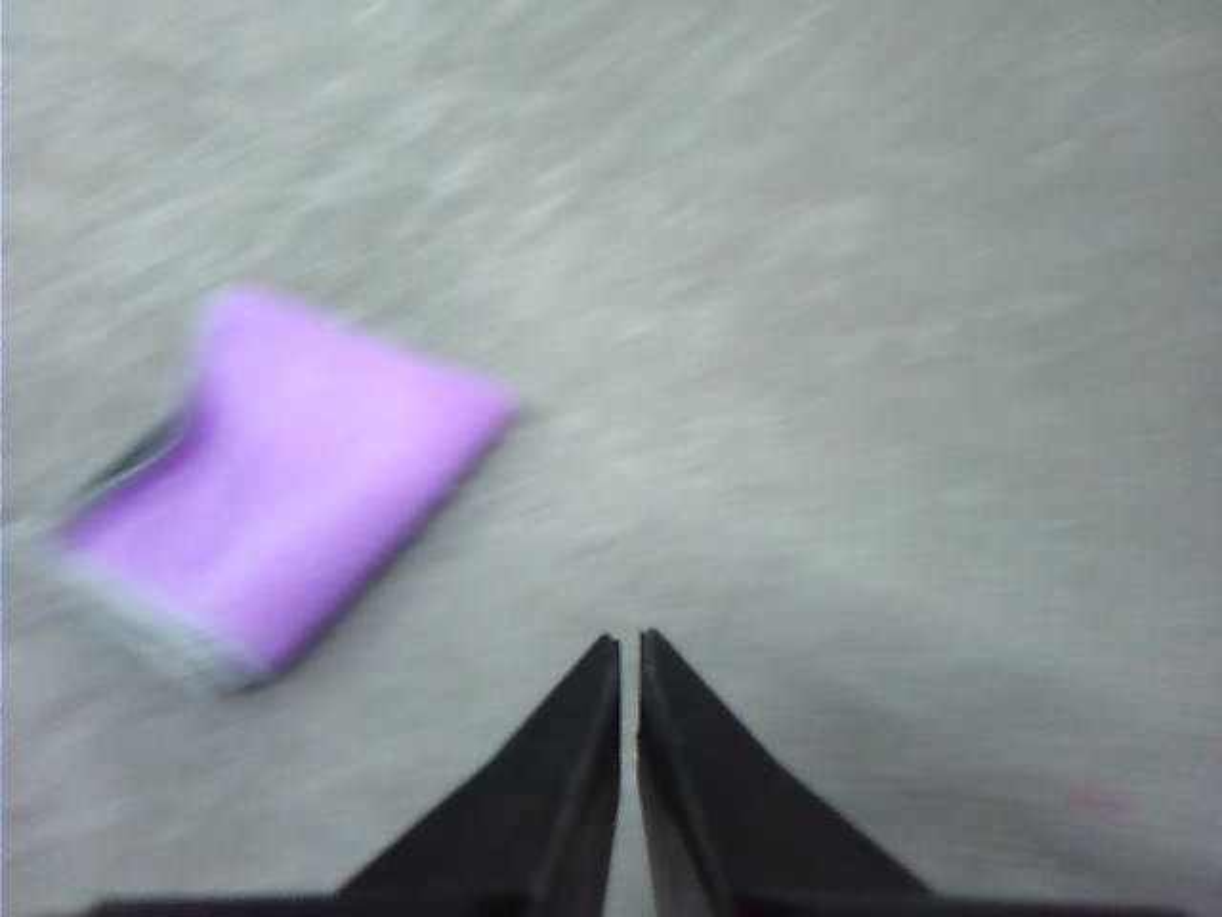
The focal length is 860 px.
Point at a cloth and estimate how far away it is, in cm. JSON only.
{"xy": [287, 488], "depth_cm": 30.6}
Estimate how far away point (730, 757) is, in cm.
8.8
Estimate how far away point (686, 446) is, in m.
0.303
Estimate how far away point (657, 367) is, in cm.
32.8
